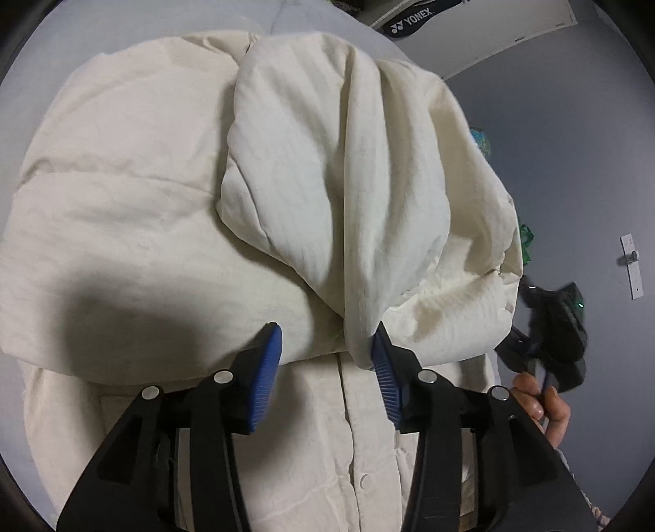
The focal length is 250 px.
the snap-button placket at pixel (351, 441) z-depth ... 16.2 centimeters
camera-to-large cream padded coat at pixel (135, 196) distance ... 8.7 centimeters
measured depth of the spot at (314, 464) ... 13.7 centimeters
the spot at (362, 151) vs the spot at (306, 437) nearer ... the spot at (362, 151)
depth reading for the spot at (166, 243) ... 9.7 centimeters
range to the spot at (299, 72) ... 10.4 centimeters
the spot at (298, 233) distance from viewpoint ... 11.4 centimeters
the spot at (183, 328) depth value ... 10.0 centimeters
